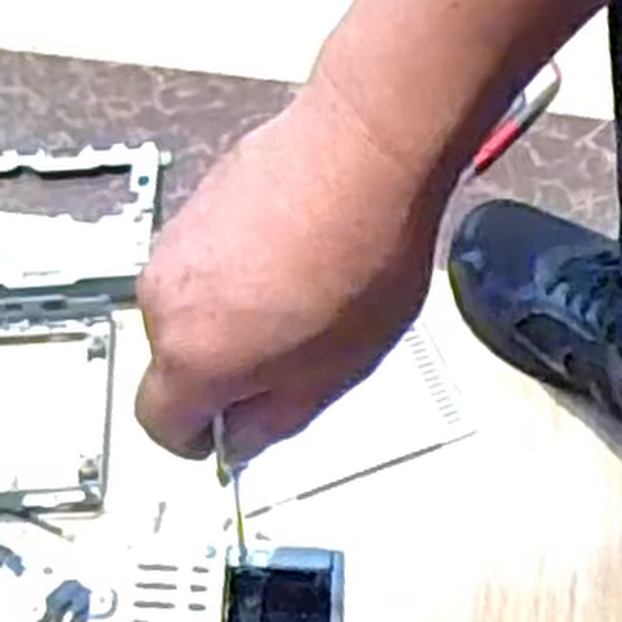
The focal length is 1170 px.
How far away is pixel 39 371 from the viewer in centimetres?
77.1

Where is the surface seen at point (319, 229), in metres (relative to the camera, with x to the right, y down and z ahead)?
(0.003, -0.022, 0.325)

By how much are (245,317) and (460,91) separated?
8.4cm

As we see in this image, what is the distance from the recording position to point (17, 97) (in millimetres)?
905

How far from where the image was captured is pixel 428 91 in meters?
0.311

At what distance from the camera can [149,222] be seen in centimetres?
81.0

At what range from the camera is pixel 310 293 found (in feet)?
1.070

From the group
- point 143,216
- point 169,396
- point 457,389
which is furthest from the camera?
point 143,216

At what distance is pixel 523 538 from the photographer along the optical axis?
2.229ft

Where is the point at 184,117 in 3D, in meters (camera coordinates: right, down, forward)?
(-0.092, -0.141, 0.886)

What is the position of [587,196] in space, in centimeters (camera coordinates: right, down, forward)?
(19.1, -7.8, 81.5)

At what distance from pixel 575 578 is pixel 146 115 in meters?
0.464

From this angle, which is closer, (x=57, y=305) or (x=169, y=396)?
(x=169, y=396)

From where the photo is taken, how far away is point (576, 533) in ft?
2.227

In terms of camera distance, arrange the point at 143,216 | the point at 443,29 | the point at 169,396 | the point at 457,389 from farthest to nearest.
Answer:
1. the point at 143,216
2. the point at 457,389
3. the point at 169,396
4. the point at 443,29

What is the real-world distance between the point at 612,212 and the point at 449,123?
535mm

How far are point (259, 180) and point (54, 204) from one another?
1.770 feet

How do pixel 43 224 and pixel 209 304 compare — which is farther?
pixel 43 224

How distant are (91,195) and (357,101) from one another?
1.807ft

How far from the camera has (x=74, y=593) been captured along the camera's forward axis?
0.677 metres

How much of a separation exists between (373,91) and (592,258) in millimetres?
421

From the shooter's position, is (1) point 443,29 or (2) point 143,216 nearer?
(1) point 443,29

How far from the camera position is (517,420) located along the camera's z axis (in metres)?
0.723
